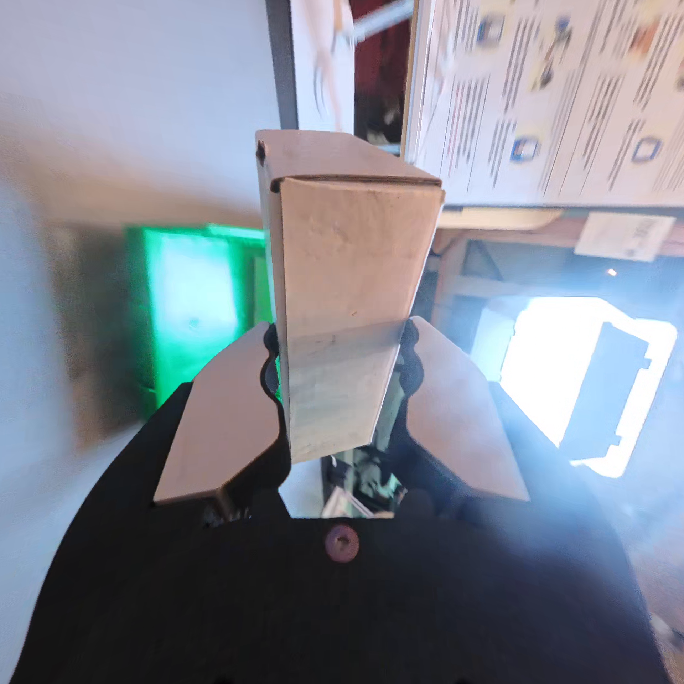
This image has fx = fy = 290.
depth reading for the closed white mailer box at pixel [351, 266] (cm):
9.6
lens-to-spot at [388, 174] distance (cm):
8.4
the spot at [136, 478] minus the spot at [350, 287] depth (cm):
-3.8
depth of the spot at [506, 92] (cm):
34.0
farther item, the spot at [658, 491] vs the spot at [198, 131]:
spot at [658, 491]
